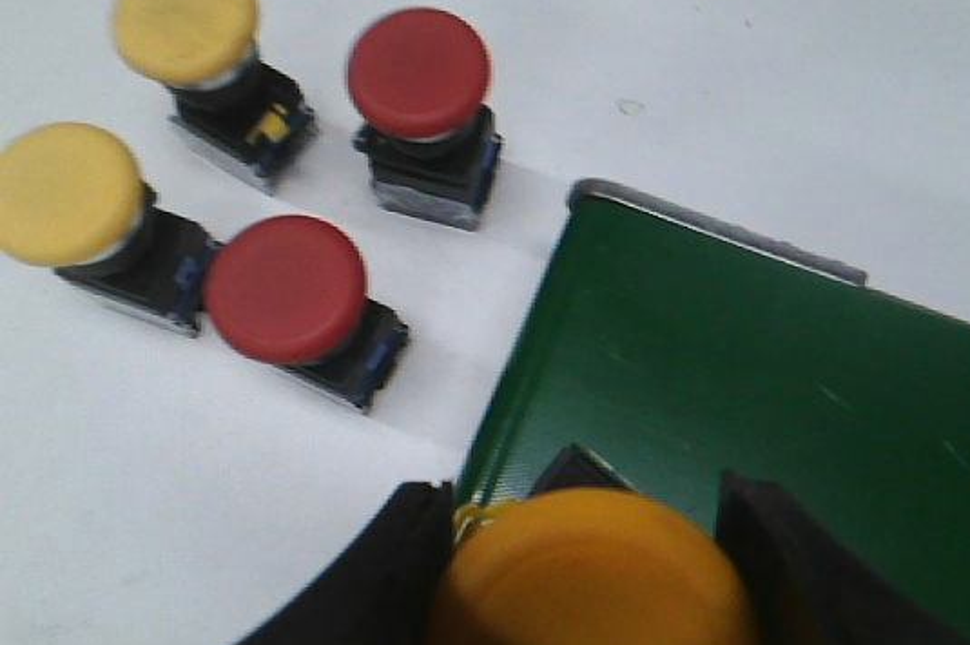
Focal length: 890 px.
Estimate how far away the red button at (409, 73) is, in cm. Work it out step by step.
Actual span ≈ 3.6 cm
Edges: (349, 73), (488, 73)
Span in the image = 488 − 349 = 139 px
Depth = focal length × actual span / span in the image = 890 × 3.6 / 139 = 23.1 cm
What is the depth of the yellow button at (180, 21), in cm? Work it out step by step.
Actual span ≈ 3.6 cm
Edges: (113, 21), (256, 21)
Span in the image = 256 − 113 = 143 px
Depth = focal length × actual span / span in the image = 890 × 3.6 / 143 = 22.4 cm
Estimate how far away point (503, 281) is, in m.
0.30
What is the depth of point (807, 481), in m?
0.22
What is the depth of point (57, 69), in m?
0.31
